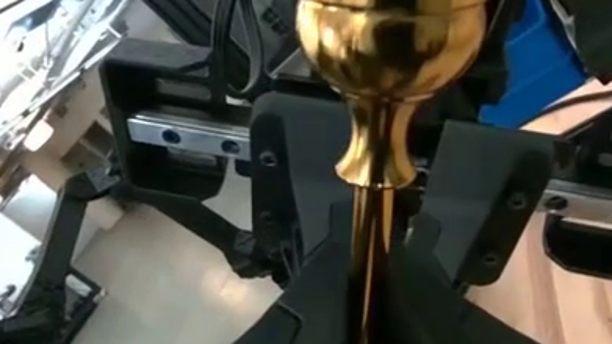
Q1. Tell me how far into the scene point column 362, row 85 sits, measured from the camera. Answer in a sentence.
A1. The z-distance from the camera to point column 362, row 85 is 0.078 m.

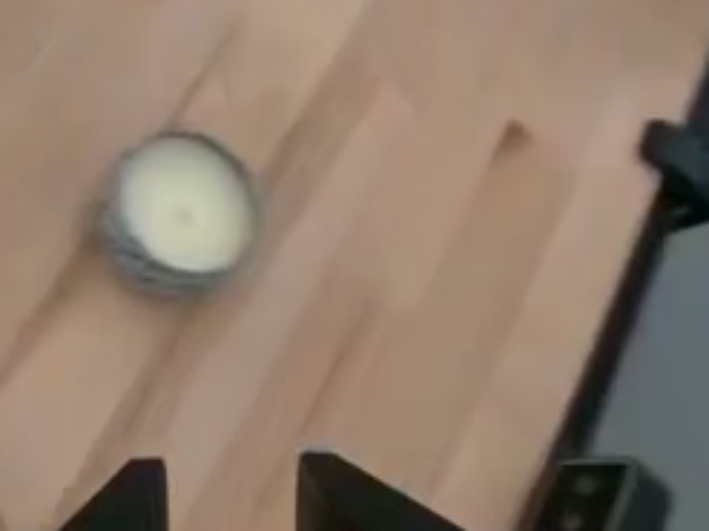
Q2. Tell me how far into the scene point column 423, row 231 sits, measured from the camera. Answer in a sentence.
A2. The z-distance from the camera to point column 423, row 231 is 0.459 m.

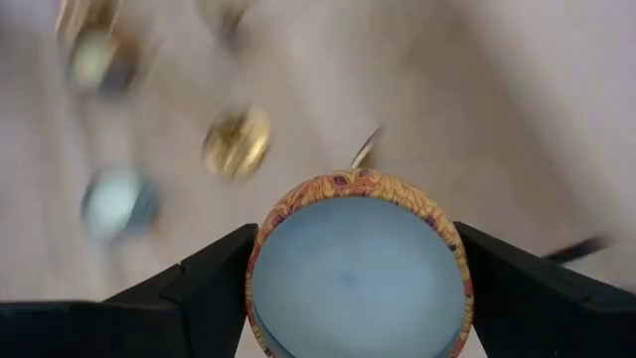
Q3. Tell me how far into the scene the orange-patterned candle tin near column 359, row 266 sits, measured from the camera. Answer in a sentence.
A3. The z-distance from the camera to the orange-patterned candle tin near column 359, row 266 is 0.085 m.

